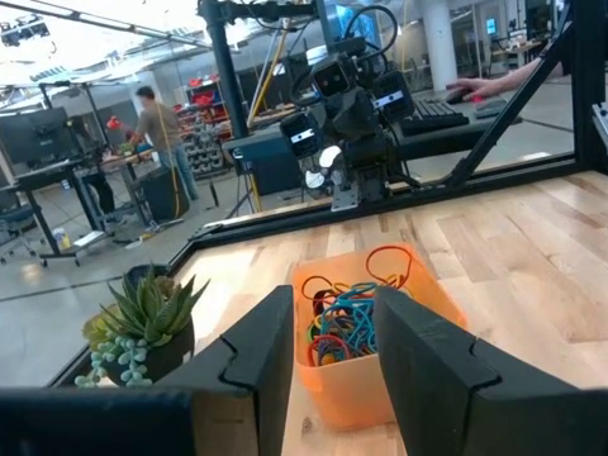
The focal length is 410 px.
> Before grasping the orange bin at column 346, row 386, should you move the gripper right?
Yes
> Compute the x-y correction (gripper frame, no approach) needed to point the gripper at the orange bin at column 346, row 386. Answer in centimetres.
Shift 1.9 centimetres to the right and 11.6 centimetres down.
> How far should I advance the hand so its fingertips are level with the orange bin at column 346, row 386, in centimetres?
Something like 10.3 centimetres.
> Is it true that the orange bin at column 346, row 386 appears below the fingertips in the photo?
Yes.
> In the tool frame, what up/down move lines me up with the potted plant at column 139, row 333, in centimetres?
Move 14.2 centimetres down.
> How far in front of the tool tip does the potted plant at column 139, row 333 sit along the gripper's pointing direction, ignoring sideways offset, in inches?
7.7 inches from the fingertips.
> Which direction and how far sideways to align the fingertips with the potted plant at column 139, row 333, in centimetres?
Probably 14.3 centimetres to the left.
